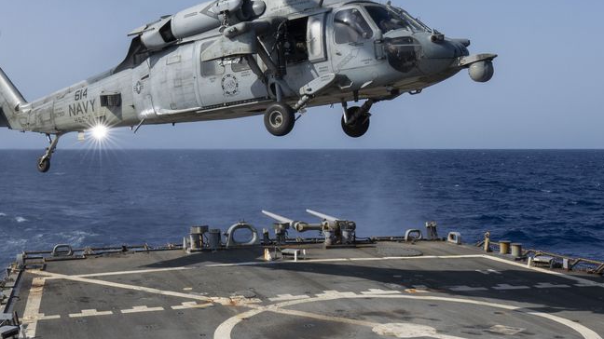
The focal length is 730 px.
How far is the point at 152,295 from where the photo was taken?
2250cm

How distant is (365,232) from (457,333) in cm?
4602

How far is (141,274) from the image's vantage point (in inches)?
1018

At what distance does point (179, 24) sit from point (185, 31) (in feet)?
1.03

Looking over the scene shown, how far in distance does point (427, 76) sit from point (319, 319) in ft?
22.8

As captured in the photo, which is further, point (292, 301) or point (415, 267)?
point (415, 267)

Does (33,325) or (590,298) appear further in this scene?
(590,298)

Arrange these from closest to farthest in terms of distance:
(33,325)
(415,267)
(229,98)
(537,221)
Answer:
(33,325), (229,98), (415,267), (537,221)

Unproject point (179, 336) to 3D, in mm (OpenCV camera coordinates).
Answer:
(-3052, 4110, 17979)

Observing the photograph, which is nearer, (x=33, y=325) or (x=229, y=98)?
(x=33, y=325)

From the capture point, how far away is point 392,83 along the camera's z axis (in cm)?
1988

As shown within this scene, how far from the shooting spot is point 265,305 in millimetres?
21303

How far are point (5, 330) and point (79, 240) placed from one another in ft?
140

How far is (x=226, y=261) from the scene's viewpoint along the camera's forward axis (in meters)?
28.3

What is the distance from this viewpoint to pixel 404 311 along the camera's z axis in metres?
20.9

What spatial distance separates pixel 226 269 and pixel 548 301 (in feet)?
34.3

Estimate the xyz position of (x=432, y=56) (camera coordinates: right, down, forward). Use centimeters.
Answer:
(325, -292, 1922)

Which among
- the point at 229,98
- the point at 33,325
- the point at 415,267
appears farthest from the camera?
the point at 415,267

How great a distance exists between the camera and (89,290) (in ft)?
76.1

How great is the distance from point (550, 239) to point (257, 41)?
4907 cm

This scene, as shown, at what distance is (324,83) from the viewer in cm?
2025

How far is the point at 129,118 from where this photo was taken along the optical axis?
2407 centimetres

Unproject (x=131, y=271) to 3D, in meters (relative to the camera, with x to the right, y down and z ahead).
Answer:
(-6.26, 3.75, 26.38)
